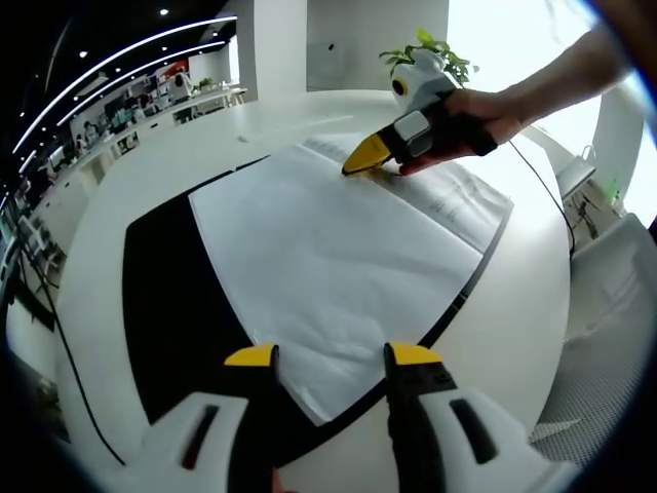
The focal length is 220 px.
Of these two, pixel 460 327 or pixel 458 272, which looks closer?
pixel 460 327

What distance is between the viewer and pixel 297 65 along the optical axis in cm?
208.3

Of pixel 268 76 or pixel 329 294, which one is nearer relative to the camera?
pixel 329 294

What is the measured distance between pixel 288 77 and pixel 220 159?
2.785m

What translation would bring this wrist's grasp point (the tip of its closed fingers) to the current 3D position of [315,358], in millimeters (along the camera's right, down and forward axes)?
(-13, 9, 2)

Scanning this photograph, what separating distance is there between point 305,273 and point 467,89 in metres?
0.259

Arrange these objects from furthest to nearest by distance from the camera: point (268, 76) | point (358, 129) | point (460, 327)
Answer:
point (268, 76)
point (358, 129)
point (460, 327)

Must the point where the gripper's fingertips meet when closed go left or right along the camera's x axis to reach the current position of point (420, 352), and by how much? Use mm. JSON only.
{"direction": "right", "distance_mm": 40}

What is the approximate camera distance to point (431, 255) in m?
0.168

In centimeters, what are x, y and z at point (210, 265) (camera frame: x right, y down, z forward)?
(-10.3, 1.6, 16.5)

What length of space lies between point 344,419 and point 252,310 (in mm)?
93

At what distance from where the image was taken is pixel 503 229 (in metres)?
0.207

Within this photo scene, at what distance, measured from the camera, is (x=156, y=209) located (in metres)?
0.227

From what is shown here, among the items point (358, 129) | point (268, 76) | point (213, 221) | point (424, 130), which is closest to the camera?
point (424, 130)

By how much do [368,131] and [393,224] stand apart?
293 mm

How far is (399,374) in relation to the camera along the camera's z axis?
7.6 cm

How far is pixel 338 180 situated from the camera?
240 millimetres

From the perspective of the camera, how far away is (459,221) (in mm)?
197

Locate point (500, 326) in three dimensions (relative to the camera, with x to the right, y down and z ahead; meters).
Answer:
(0.137, 0.065, 0.127)

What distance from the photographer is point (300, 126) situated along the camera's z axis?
1.398 ft

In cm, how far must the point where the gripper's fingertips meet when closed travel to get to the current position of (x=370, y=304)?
3.9

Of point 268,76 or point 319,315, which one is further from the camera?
point 268,76

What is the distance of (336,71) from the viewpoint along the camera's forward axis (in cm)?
240.4

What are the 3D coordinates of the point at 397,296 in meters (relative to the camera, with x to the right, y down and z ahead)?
(0.047, 0.035, 0.145)

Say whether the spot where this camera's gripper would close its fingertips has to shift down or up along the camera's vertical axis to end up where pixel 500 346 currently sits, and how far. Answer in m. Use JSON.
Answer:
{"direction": "down", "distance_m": 0.019}

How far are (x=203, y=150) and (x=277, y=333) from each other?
0.416 meters

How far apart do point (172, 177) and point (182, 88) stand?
14.395ft
